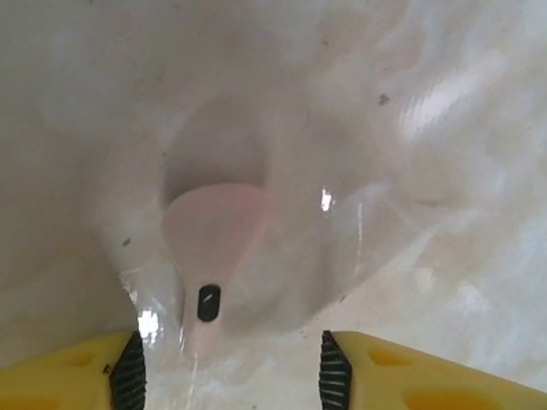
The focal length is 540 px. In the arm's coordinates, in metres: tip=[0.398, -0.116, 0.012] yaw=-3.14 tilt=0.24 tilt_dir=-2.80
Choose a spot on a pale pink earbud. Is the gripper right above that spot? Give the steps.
Pale pink earbud: at (210, 244)
Where the gripper would land: (229, 340)
Offset right in the picture ≈ -0.003 m
Offset up in the picture ≈ 0.021 m
Picture right, in the arm's axes = (cos(yaw), sin(yaw)) = (cos(-3.14), sin(-3.14)) = (-1.000, -0.002)
Picture up, in the arm's axes = (-sin(yaw), cos(yaw)) = (0.002, -1.000)
Move = offset right * picture right + offset up * picture up = -0.003 * (-1.000, -0.002) + 0.021 * (0.002, -1.000) = (0.003, -0.021) m
New position = tip + move = (0.398, -0.116) + (0.003, -0.021) = (0.401, -0.137) m
Length of the move = sqrt(0.003^2 + (-0.021)^2) = 0.021 m
Lined up (within 0.02 m)? 0.021 >= 0.02, so no
